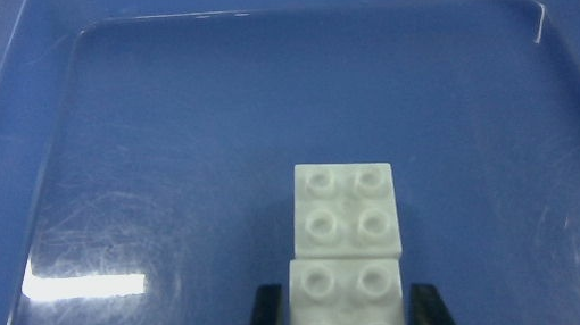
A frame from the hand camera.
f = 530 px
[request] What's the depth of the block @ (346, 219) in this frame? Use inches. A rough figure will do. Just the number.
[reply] 6
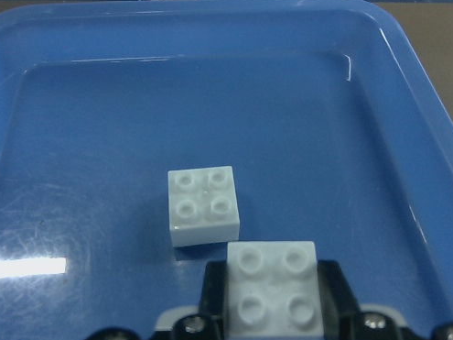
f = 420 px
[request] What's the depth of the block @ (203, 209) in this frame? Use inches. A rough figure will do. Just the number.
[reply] 8
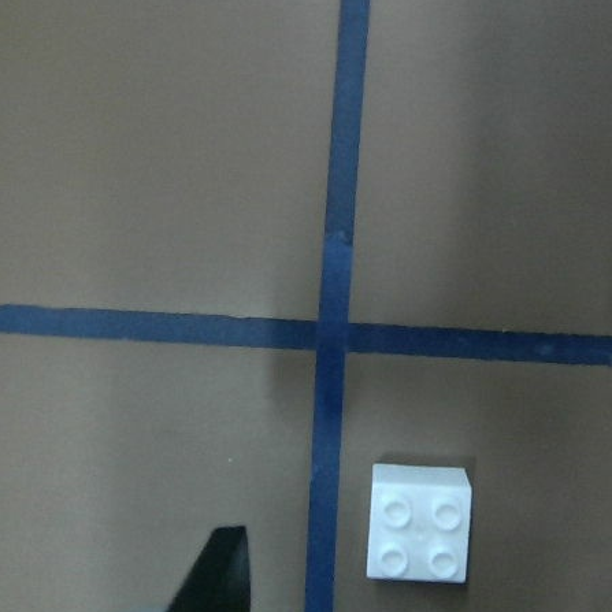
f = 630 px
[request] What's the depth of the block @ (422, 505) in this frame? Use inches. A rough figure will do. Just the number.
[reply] 7
